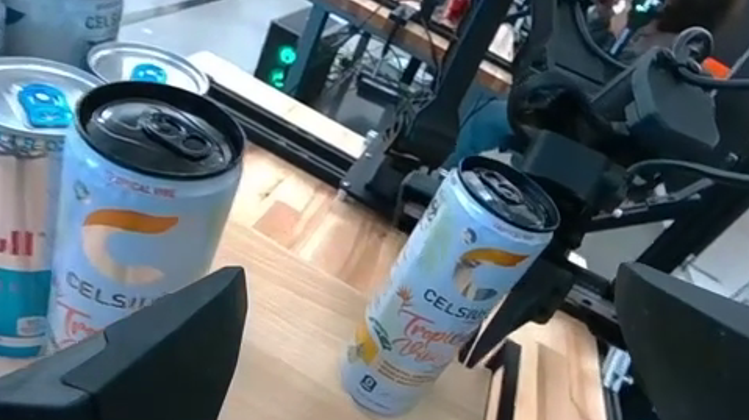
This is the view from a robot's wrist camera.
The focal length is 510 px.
Input: Suppose the wrist-camera picture is spun 180 degrees. Of the labelled can seen at (480,236) or the slim aluminium can seen at (119,60), which ends up closer to the image's top?
Output: the labelled can
Input: Tallying items from right to left across the image, does the slim aluminium can seen at (119,60) get tallied before the labelled can seen at (480,236)?
Output: no
Input: Which side edge of the image is the slim aluminium can seen at (119,60) not nearer to than the labelled can seen at (480,236), left or right?
Output: right
Input: If one sentence says the blue-print can seen at (19,92) is not left of centre and another says the blue-print can seen at (19,92) is not right of centre, which sentence is wrong, the second or the first?
Output: the first
